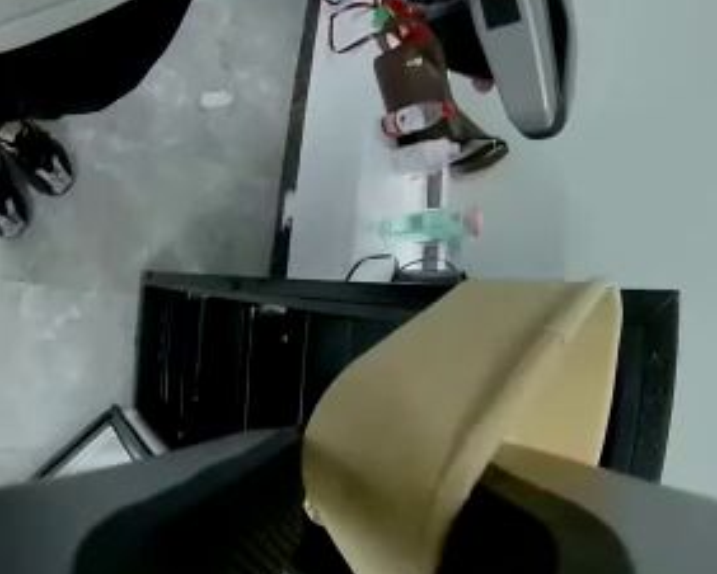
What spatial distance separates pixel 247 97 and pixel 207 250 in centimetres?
50.5

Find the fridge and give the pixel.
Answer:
[222,351]

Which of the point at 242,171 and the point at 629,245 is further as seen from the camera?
the point at 242,171

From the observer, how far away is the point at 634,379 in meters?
0.209

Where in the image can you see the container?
(451, 412)

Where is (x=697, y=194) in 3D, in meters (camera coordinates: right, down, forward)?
(0.665, -0.169, 0.590)

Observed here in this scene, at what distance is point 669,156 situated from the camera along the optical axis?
2.052 feet

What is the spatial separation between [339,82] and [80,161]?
0.743 m

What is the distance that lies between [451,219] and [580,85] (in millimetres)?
458

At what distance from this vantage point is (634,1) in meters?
0.645

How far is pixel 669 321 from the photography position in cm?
19.7

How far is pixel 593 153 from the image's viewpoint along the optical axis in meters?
0.743

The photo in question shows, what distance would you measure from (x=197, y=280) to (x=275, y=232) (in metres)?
0.546

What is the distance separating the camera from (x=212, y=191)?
1047mm

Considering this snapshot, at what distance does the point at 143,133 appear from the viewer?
0.905 m

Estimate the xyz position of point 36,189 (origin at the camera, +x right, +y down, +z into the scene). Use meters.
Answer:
(-0.753, -0.215, 0.725)

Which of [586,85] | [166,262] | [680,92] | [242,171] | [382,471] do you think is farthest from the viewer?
[242,171]

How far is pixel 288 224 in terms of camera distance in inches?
45.46

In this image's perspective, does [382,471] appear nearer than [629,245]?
Yes
